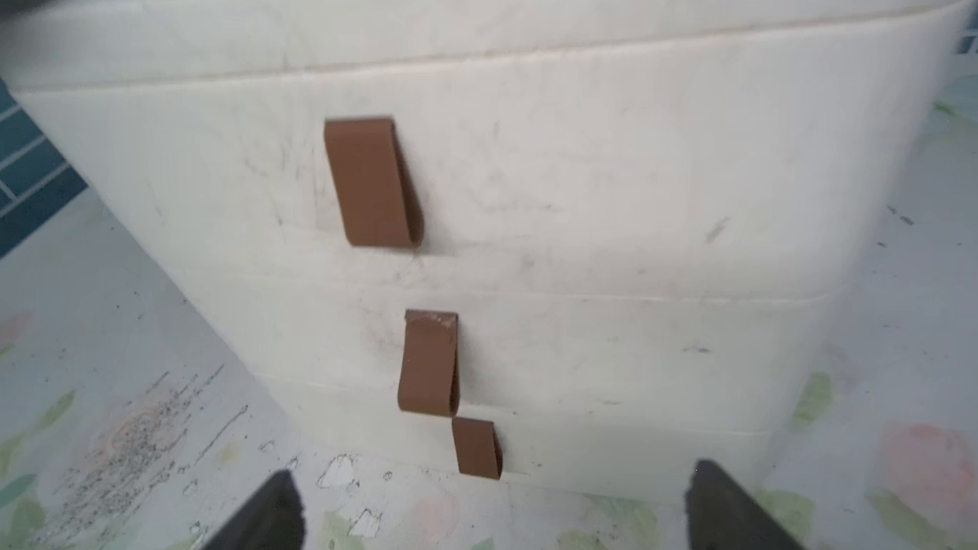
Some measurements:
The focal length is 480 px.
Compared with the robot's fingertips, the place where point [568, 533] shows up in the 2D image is lower.
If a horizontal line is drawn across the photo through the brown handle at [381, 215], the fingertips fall below it.
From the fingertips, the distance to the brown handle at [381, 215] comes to 7.2 cm.
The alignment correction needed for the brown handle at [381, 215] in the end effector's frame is 3.0 cm left and 2.4 cm up.
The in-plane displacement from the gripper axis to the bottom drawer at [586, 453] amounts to 4.8 cm right and 11.0 cm down.
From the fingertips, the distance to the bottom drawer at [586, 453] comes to 15.2 cm.
